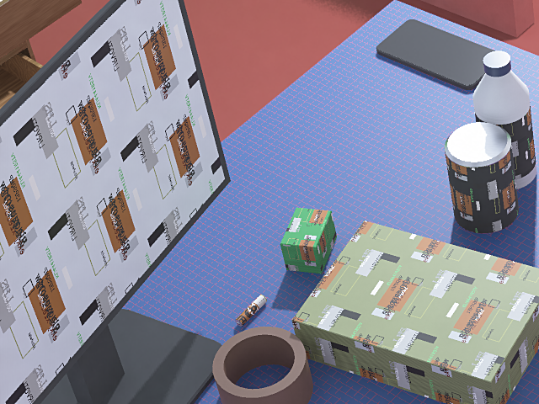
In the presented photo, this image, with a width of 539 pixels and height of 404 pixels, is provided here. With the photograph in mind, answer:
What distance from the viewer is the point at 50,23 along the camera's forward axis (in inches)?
123.51

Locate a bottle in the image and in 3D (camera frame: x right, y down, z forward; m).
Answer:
[508, 111], at (0.266, -0.101, 1.935)

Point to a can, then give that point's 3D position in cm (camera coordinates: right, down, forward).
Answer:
[482,178], at (23.3, -2.6, 190.6)

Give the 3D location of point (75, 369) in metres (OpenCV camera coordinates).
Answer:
(-0.204, 0.177, 1.829)

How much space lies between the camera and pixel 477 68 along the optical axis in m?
2.175

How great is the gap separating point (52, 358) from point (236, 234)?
358mm

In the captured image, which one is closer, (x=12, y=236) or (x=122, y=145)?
(x=12, y=236)

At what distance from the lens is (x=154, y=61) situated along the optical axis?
177.5cm

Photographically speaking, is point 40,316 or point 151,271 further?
point 151,271

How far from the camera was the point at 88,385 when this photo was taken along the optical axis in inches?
72.48

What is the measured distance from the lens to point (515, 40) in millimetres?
3571

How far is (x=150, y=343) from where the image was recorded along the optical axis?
192.2 centimetres

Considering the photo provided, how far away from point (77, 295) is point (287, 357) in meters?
0.244

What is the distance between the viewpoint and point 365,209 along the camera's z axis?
2.033m

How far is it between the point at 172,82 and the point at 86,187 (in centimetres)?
15.9

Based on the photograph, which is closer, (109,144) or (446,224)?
(109,144)

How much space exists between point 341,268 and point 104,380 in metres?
0.283

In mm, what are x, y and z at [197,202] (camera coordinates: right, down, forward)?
(-79, 0, 1912)

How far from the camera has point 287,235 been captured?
6.437ft
